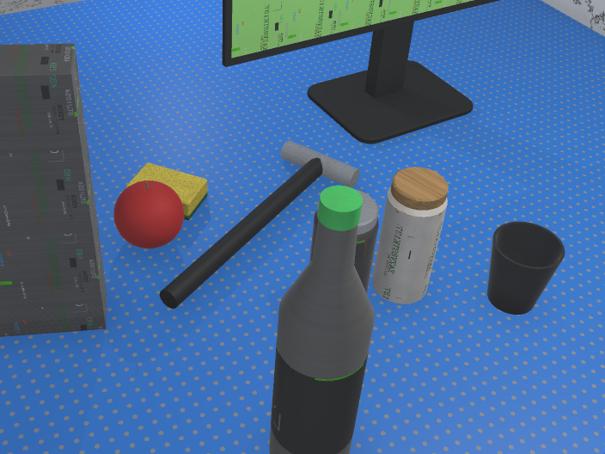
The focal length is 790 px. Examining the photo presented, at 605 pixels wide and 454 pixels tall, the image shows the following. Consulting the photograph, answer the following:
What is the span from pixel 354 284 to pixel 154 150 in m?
0.578

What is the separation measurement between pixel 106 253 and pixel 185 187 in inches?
5.16

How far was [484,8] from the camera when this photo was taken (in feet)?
4.997

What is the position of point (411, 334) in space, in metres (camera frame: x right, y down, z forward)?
(0.119, 0.118, 0.869)

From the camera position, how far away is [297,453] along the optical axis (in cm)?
69.4

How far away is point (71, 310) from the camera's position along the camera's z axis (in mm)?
818

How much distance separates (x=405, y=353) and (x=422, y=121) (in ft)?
1.472

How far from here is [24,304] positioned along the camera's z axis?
802 millimetres

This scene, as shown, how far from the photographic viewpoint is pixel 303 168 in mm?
1048

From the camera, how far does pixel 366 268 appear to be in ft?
2.712

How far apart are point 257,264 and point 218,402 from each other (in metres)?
0.204

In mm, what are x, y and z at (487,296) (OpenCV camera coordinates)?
(215, 80, 922)

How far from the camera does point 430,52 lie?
1.373 m

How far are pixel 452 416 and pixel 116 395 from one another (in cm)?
33.3

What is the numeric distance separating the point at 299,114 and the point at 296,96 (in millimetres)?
51

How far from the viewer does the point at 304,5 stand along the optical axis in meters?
1.030

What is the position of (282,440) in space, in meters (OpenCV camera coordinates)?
(-0.018, 0.188, 0.698)

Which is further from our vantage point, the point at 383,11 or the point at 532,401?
the point at 383,11

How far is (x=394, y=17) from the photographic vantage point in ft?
3.711
